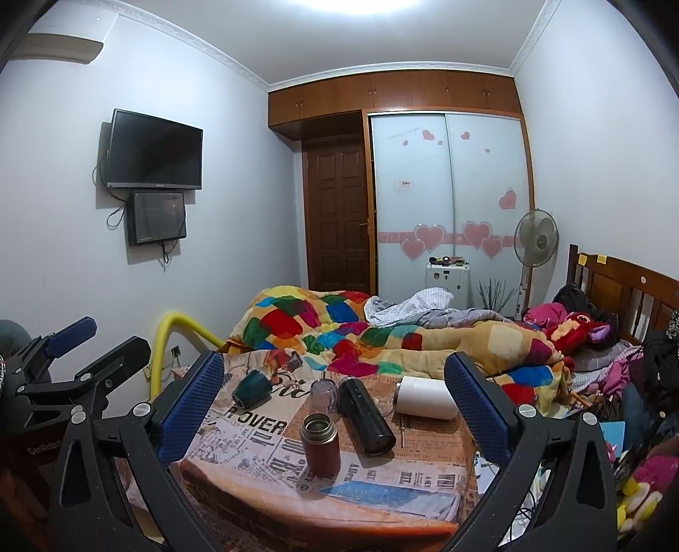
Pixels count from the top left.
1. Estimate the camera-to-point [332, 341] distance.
About 107 centimeters
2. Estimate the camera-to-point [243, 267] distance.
About 220 centimeters
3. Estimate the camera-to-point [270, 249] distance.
About 263 centimeters
